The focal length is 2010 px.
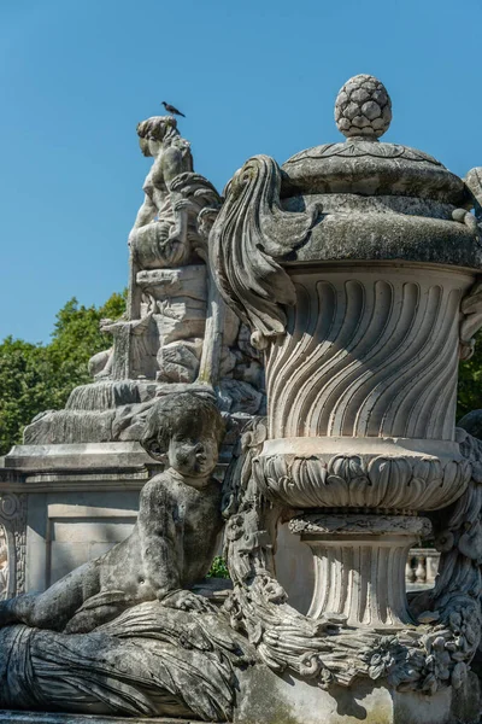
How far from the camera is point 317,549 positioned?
8826mm

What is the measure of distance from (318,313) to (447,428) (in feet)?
2.55

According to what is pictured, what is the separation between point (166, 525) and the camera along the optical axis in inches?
361

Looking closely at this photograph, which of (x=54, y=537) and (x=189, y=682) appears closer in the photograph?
(x=189, y=682)

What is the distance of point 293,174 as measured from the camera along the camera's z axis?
8.99 m

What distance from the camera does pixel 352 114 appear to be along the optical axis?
368 inches

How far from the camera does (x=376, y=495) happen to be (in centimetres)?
846

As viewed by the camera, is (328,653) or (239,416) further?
(239,416)

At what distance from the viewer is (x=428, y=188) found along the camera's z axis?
8.93m

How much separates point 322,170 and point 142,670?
2.33m

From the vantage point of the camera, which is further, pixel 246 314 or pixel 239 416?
pixel 239 416

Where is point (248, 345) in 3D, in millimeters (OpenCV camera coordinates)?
(74, -153, 18845)

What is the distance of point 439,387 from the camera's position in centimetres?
881

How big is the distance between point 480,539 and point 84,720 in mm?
1935

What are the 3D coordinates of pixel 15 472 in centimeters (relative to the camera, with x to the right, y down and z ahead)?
(-202, 99, 1797)

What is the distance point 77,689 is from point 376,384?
193cm

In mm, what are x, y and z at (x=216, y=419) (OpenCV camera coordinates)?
(-114, 264, 9272)

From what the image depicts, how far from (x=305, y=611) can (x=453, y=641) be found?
126 cm

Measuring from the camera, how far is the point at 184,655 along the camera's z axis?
345 inches

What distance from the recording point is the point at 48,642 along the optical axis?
917 cm

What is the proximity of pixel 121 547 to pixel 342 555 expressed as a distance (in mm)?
1176
